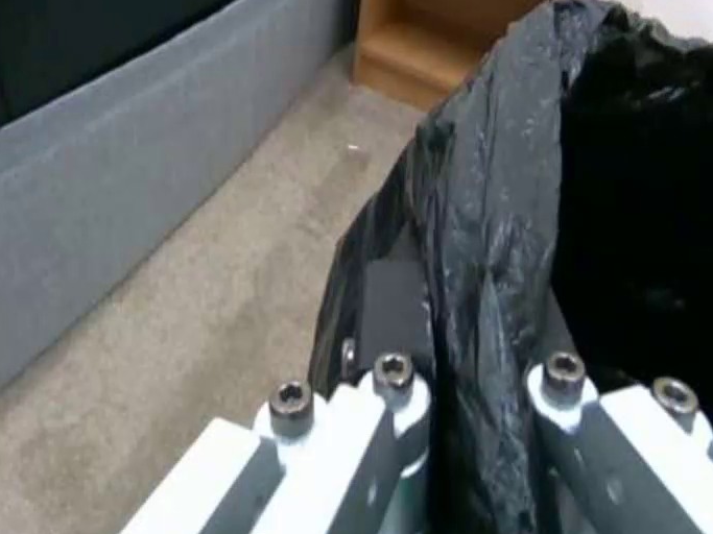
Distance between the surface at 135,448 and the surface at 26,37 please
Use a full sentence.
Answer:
Measured point to point, the surface at 135,448 and the surface at 26,37 are 0.305 metres apart.
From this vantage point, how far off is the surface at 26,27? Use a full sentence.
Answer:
From where the picture was taken, the surface at 26,27 is about 0.476 metres away.
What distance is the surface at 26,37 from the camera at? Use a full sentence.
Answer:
Looking through the camera, the surface at 26,37 is about 0.478 metres away.
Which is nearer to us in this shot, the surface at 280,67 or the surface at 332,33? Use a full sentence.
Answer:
Comparing how far the surface at 280,67 and the surface at 332,33 are from the camera, the nearer is the surface at 280,67.
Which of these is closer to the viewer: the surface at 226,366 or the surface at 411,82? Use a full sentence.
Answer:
The surface at 226,366 and the surface at 411,82 differ in depth, and the closer of them is the surface at 226,366.
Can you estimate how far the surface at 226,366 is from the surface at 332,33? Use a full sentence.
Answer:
Between the surface at 332,33 and the surface at 226,366, the distance is 0.658 metres.
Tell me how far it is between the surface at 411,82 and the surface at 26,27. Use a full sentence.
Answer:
The vector from the surface at 411,82 to the surface at 26,27 has a length of 0.716 metres.
